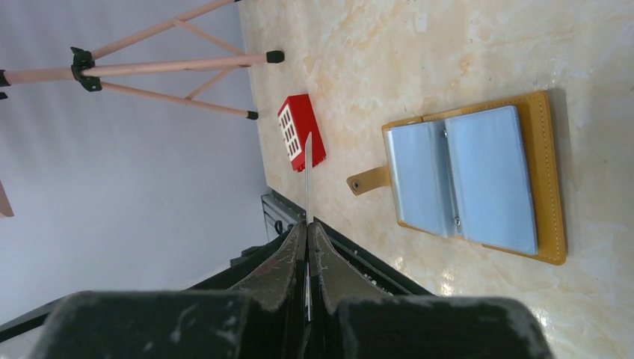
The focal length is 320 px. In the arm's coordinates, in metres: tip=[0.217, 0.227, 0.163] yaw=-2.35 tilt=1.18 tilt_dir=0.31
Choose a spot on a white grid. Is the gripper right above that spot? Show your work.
White grid: at (287, 125)
Going straight down, the gripper lands at: (506, 177)
Gap right in the image ≈ -0.326 m
Gap up in the image ≈ -0.043 m (measured parallel to the ground, though from here the point appears above the landing spot)
Image right, in the arm's axes = (cos(yaw), sin(yaw)) = (cos(-2.35), sin(-2.35)) = (-0.703, -0.711)
Image up, in the arm's axes = (-sin(yaw), cos(yaw)) = (0.711, -0.703)
Move = gap right × image right + gap up × image up = -0.326 × (-0.703, -0.711) + (-0.043) × (0.711, -0.703) = (0.199, 0.262) m
New position = tip + move = (0.217, 0.227) + (0.199, 0.262) = (0.416, 0.489) m
Length of the move = √(0.199² + 0.262²) = 0.329 m
Lined up (within 0.02 m)? 0.329 ≥ 0.02, so no
